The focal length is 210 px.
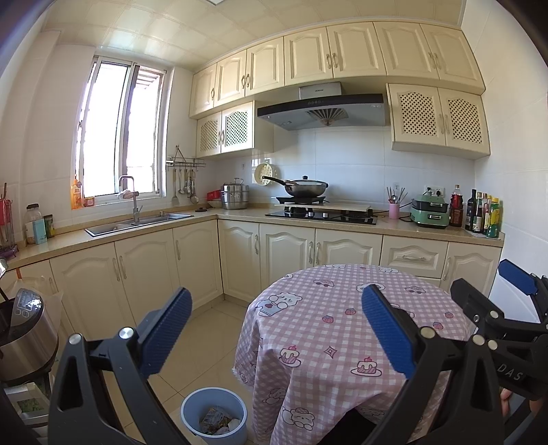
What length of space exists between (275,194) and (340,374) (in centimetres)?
183.5

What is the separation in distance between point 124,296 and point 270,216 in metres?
1.13

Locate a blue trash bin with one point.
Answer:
[214,416]

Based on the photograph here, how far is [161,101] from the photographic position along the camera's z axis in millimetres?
1649

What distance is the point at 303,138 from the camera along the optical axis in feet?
5.90

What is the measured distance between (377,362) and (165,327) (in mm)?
374

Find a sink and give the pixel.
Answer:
(142, 221)

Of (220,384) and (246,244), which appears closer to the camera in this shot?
(220,384)

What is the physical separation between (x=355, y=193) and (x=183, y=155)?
1.70 m

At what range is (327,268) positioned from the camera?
76.0cm

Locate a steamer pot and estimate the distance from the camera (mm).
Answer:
(235, 197), 1951 mm

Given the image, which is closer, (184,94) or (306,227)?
(306,227)

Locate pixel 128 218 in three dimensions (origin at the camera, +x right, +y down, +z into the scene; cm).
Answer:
(-123.6, -8.6, 145.2)

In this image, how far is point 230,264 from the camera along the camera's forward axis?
1701 mm

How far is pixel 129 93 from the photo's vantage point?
1.30 metres

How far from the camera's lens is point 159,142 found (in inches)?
68.87

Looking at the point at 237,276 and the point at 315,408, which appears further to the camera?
the point at 237,276

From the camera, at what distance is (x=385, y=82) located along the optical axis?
1.06 metres

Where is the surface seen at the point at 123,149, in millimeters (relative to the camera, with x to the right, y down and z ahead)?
(-1350, -705, 1404)

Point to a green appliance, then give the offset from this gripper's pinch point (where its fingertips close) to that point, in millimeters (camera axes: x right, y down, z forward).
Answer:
(430, 214), offset (919, -121, 880)

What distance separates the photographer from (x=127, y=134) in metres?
1.40

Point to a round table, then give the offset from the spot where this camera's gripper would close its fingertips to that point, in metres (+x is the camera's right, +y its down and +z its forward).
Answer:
(343, 329), offset (0.148, 0.186, 0.280)

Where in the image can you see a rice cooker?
(24,335)
